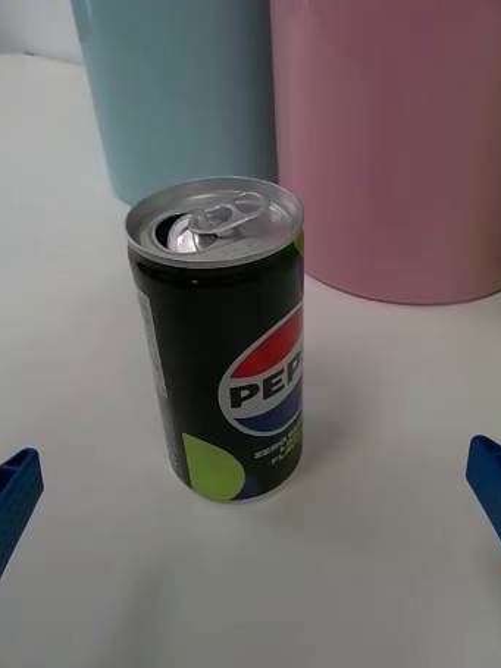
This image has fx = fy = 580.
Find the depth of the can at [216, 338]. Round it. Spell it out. Sixteen centimetres
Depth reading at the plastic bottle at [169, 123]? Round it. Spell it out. Can't see any plastic bottle
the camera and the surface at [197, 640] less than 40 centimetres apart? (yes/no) Yes
